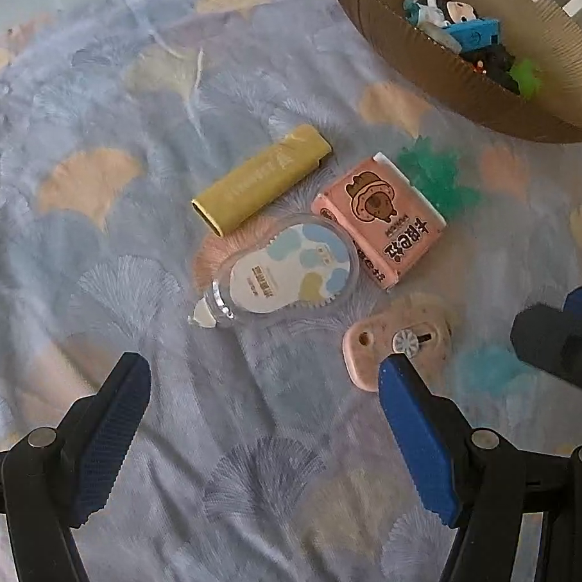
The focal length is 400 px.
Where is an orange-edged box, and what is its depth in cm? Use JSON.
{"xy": [391, 222], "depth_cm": 18.1}
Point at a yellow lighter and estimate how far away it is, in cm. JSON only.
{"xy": [277, 167], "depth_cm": 19.3}
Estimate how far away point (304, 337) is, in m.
0.18
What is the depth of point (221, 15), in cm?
24.7
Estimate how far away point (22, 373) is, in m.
0.15
